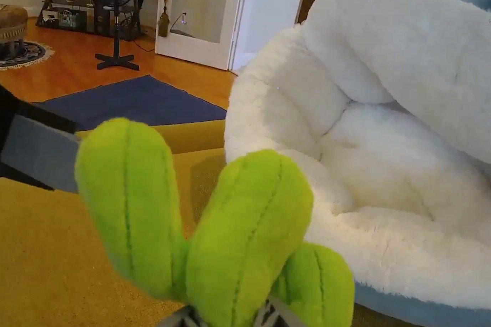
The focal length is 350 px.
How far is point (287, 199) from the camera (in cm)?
10.8
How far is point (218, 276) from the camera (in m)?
0.098
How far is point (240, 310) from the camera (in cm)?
9.8
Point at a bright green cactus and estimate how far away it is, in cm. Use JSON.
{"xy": [248, 253], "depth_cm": 10.0}
